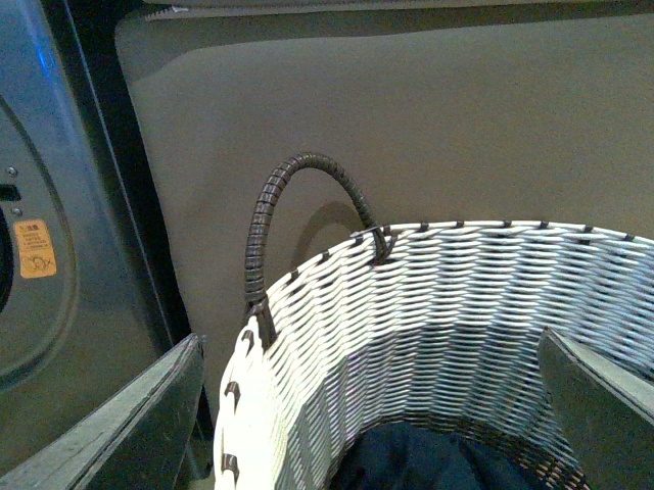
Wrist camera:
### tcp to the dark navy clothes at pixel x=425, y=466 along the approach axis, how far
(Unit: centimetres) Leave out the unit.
18.5

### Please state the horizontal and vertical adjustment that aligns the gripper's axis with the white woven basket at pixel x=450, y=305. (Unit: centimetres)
right: 11.2, down: 17.9

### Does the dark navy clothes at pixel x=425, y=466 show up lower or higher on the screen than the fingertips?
lower

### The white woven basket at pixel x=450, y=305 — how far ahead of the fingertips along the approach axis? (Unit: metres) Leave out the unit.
0.244

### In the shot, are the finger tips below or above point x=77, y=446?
above

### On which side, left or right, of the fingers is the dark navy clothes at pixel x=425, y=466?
right

